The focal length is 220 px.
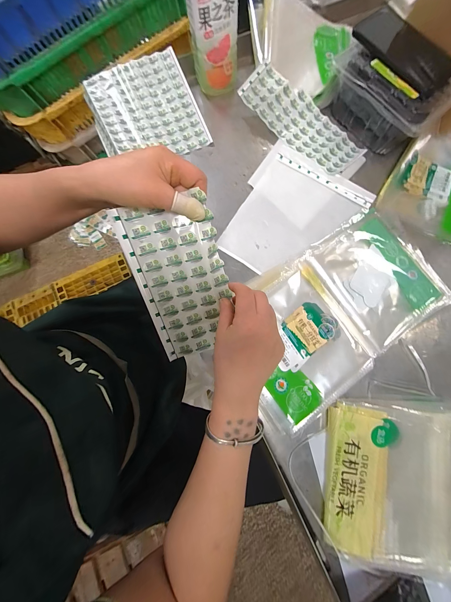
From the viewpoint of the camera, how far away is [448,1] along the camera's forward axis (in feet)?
1.294

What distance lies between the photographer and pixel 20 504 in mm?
191

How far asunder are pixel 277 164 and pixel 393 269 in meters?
0.296

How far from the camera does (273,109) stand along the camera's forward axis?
0.440 metres

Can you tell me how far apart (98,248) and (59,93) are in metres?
0.872

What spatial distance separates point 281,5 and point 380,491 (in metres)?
0.912

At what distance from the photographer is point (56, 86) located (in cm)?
52.2

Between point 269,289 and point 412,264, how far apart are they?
269 mm

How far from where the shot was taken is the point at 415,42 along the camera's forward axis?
43.4 cm

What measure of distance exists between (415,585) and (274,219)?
1.891 ft

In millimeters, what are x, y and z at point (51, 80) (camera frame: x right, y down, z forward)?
(-395, -506, 510)

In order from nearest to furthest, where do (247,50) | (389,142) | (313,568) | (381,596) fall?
1. (381,596)
2. (389,142)
3. (247,50)
4. (313,568)

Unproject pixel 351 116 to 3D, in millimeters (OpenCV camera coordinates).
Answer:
(266, -388, 440)

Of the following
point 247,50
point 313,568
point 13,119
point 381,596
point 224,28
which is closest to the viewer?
point 381,596

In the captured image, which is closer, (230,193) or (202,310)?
(202,310)

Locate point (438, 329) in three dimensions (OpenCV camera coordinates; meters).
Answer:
(0.381, 0.048, 0.382)

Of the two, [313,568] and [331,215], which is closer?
[331,215]

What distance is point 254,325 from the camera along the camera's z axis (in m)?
0.238

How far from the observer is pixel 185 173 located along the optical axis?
0.757ft

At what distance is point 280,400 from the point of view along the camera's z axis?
0.357 m

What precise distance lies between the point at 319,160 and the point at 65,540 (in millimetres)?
616

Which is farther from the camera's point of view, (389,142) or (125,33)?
(125,33)

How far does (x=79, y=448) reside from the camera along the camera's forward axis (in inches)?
9.34
